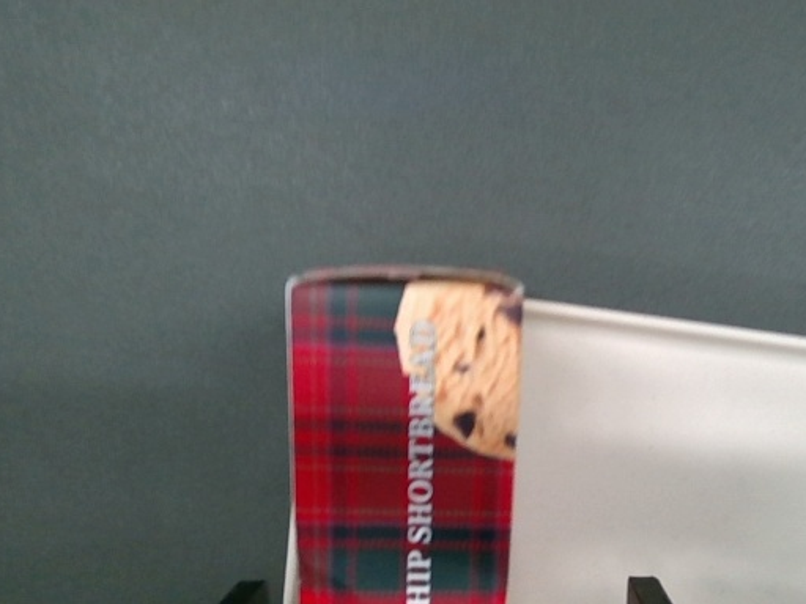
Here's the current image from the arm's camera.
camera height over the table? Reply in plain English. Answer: It's 201 mm up.
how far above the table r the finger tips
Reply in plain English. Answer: I'd estimate 45 mm.
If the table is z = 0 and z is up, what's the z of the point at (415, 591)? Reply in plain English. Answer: It's 96 mm up.
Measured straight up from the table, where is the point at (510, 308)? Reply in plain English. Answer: Its height is 95 mm.
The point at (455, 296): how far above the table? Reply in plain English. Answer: It's 98 mm up.
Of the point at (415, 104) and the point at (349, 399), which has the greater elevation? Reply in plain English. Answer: It's the point at (349, 399).
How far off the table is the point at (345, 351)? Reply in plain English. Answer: Its height is 97 mm.
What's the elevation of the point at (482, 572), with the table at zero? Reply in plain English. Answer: It's 94 mm up.
